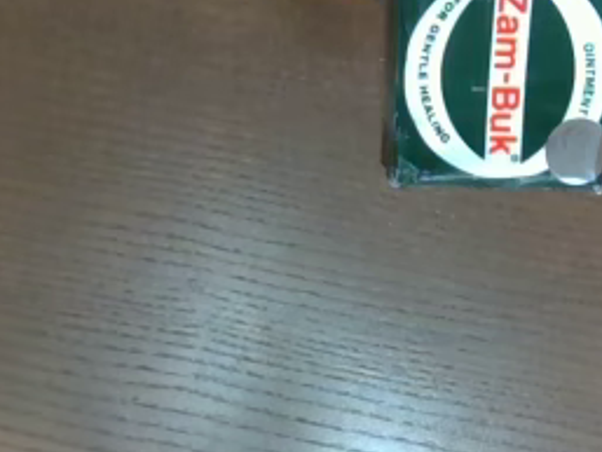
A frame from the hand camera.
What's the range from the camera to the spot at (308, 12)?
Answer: ~22.6 cm
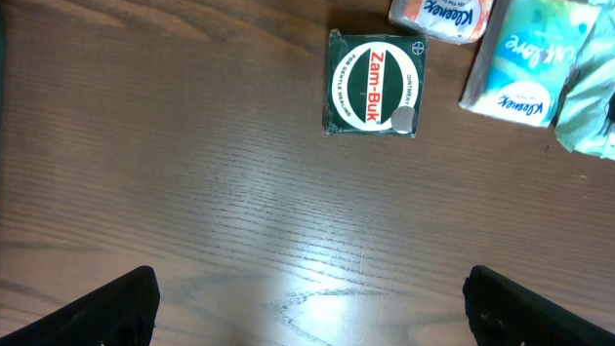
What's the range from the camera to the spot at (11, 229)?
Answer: ~26.7 cm
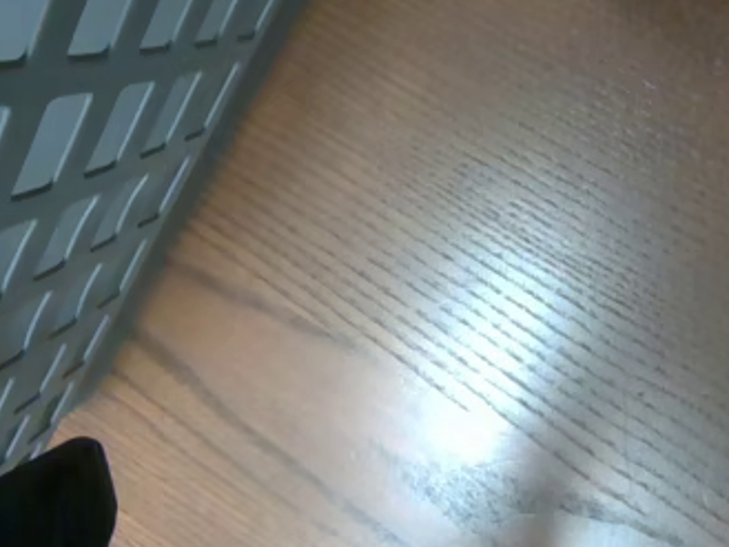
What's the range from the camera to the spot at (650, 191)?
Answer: ~22.6 cm
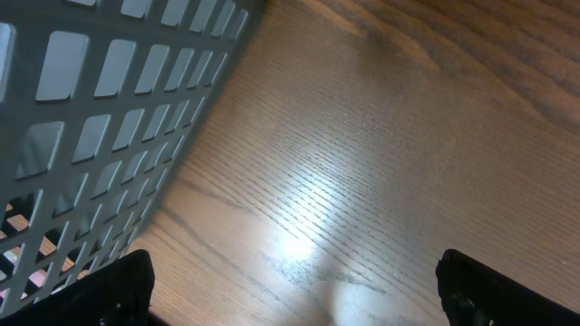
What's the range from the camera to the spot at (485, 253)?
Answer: ~23.0 cm
